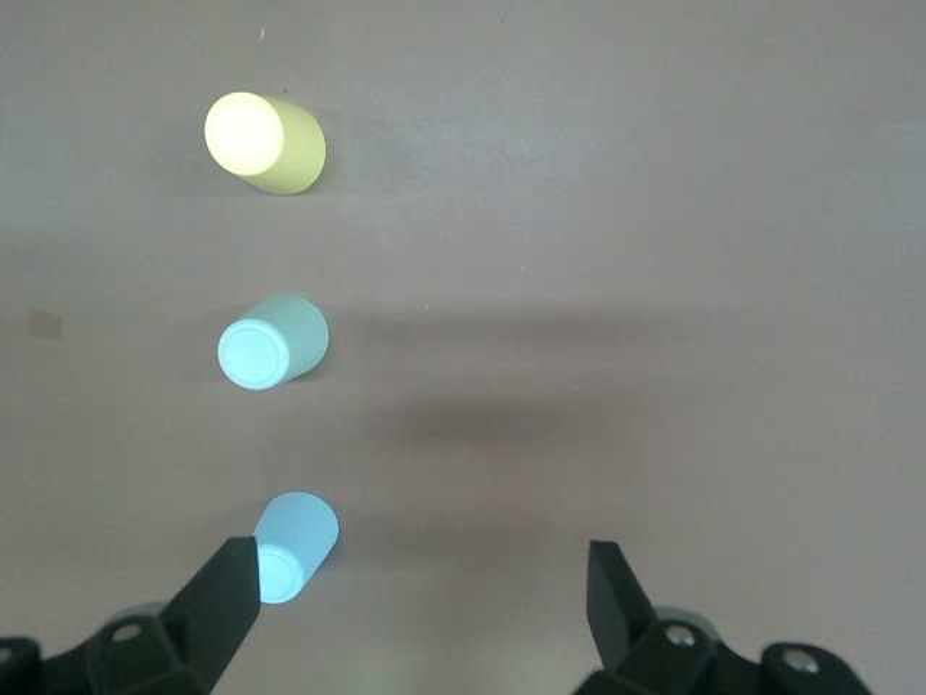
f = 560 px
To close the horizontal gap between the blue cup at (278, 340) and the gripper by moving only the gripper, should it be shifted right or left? left
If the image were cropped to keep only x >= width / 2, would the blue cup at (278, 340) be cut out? yes
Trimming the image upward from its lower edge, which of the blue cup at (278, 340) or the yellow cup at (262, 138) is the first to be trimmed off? the blue cup
